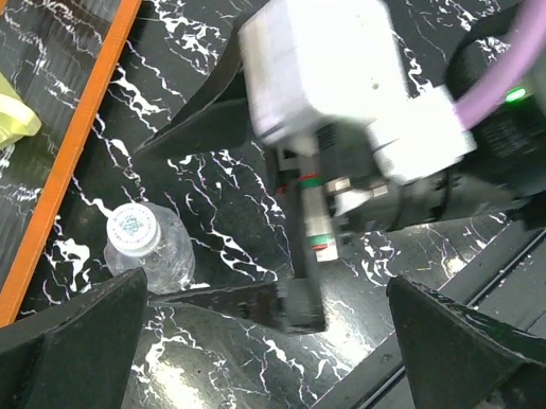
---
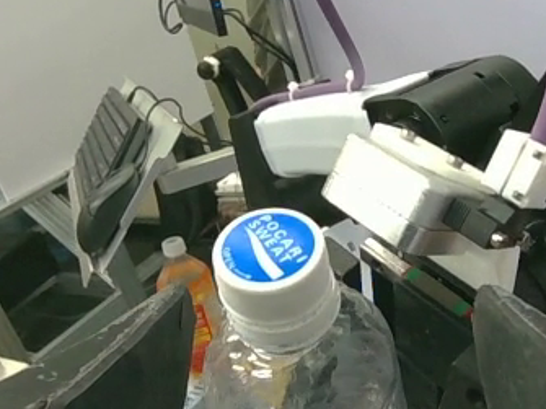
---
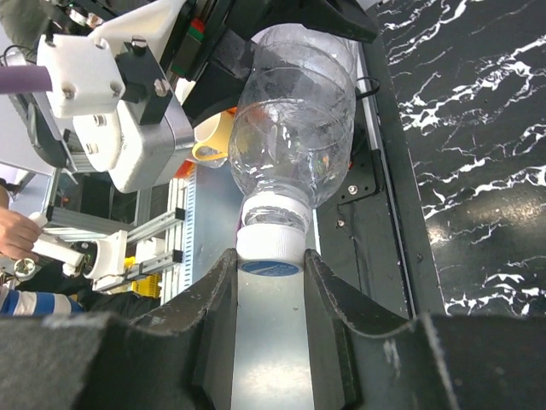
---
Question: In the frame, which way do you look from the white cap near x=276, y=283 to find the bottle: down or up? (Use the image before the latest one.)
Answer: down

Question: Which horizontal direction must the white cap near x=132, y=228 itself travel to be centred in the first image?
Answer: right

